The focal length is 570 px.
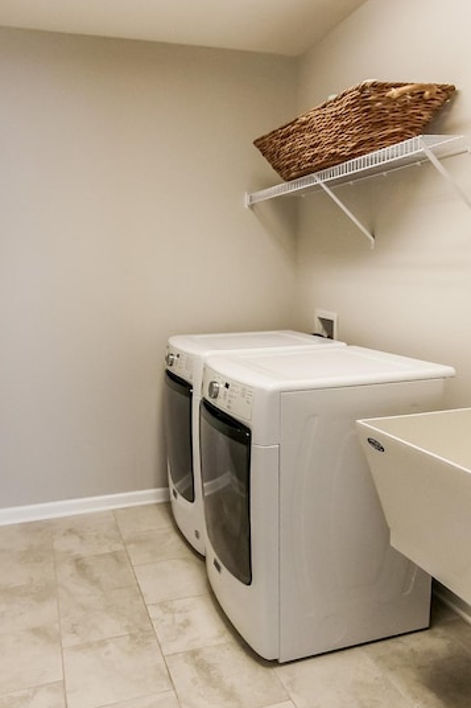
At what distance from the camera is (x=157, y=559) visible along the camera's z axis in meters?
2.54

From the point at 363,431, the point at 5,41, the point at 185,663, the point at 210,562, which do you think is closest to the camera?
the point at 363,431

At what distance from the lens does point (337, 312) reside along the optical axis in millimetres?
2846

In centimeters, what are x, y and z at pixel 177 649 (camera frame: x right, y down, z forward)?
(-20, 103, 193)

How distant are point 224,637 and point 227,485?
0.57 m

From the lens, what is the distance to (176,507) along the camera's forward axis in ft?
9.07

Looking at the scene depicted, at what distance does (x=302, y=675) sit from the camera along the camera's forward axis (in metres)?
1.80

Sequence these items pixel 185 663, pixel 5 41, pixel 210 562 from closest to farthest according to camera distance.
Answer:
pixel 185 663, pixel 210 562, pixel 5 41

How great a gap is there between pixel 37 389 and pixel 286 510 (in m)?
1.66

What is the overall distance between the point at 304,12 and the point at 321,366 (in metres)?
1.62

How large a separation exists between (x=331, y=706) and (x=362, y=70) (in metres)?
2.45

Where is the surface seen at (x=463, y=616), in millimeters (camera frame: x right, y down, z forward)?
(858, 988, 2110)

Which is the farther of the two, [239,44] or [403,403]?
[239,44]

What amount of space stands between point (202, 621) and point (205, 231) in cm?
190

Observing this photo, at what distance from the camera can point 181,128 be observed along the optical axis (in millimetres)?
2954

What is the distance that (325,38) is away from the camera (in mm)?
2840

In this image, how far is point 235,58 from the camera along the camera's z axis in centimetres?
300

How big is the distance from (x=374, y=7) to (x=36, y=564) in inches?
109

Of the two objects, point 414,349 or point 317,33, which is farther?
point 317,33

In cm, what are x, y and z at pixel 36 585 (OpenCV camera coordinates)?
(-83, 97, 234)

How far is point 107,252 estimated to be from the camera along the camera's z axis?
2913 mm

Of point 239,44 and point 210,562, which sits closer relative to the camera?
point 210,562

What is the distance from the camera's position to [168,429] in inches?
109
